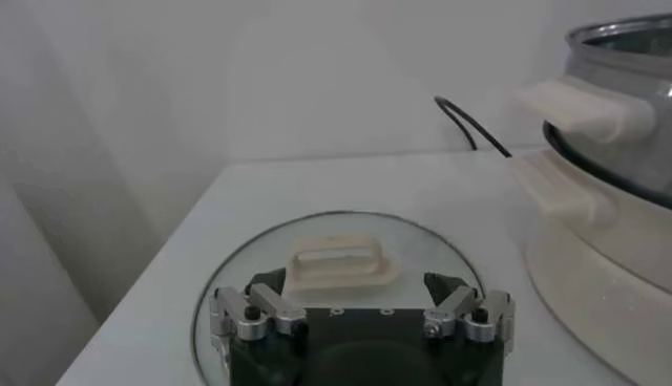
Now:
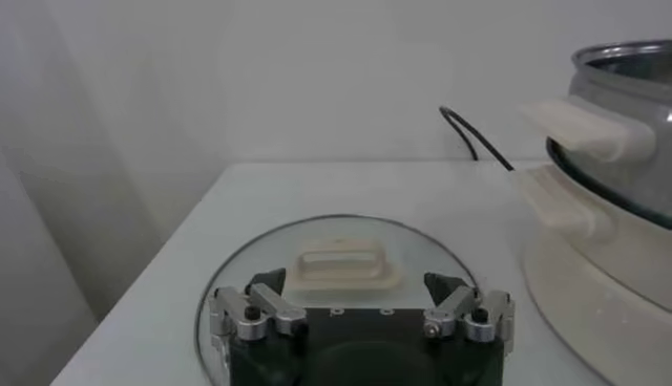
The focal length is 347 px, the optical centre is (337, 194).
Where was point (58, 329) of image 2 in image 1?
[60, 338]
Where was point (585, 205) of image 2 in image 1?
[585, 188]
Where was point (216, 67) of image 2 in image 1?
[207, 67]
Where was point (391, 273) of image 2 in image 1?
[388, 268]
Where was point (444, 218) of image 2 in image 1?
[443, 210]
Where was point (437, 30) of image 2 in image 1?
[429, 19]
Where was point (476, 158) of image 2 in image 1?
[474, 148]
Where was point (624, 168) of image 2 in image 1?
[623, 148]
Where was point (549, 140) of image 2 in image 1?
[546, 124]
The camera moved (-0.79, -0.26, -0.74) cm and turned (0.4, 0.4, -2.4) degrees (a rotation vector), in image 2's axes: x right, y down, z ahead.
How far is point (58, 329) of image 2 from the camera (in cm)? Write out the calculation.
In image 1: (60, 338)
Lens distortion: small
Corrected for the turn = (60, 338) rotated by (-0.4, -0.4, 2.4) degrees = (49, 330)
Disparity in x = 49 - 58 = -9 px, too small to triangulate
Estimated depth ≈ 59.5 cm
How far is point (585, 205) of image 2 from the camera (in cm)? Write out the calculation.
In image 1: (585, 188)
Lens distortion: small
Corrected for the turn = (585, 188) rotated by (-0.4, -0.4, 2.4) degrees = (581, 201)
Disparity in x = 581 - 585 = -4 px, too small to triangulate
Estimated depth ≈ 23.8 cm
